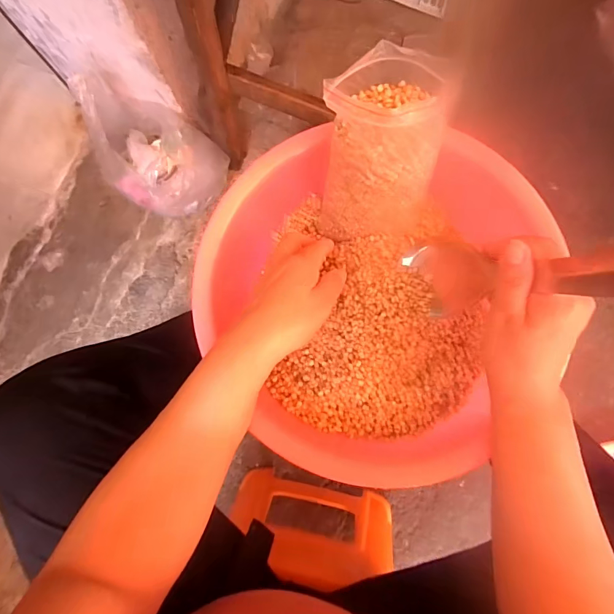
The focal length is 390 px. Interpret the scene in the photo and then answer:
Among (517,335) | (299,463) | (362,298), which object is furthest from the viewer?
(362,298)

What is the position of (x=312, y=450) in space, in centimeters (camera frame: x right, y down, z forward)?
(0.5, 12.5, 34.3)

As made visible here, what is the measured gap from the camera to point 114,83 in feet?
2.495

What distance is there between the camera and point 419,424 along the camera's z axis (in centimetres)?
37.2

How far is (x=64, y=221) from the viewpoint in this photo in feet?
2.934

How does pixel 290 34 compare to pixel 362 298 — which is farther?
pixel 290 34

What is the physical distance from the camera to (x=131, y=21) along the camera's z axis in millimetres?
607

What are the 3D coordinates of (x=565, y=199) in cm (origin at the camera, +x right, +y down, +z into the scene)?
(58.2, -24.2, 88.6)

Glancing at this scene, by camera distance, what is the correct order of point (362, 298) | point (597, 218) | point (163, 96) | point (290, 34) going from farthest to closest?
point (290, 34)
point (597, 218)
point (163, 96)
point (362, 298)

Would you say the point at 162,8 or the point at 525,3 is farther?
the point at 525,3

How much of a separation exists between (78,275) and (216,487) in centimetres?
74.8

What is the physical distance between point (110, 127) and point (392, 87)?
0.743 m

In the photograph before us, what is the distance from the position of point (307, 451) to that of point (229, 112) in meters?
0.716

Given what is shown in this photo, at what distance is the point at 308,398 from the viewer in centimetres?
37.3

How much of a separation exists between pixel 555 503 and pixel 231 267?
31.6 cm

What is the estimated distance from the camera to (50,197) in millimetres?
906

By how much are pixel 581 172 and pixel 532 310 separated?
809 millimetres

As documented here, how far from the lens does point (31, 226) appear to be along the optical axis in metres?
0.923

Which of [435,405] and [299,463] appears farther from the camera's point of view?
[435,405]

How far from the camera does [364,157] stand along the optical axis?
0.316m

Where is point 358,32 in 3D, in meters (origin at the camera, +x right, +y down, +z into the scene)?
(0.120, -0.643, 0.924)

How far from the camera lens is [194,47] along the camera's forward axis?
0.631m

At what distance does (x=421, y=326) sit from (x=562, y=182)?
0.740 m
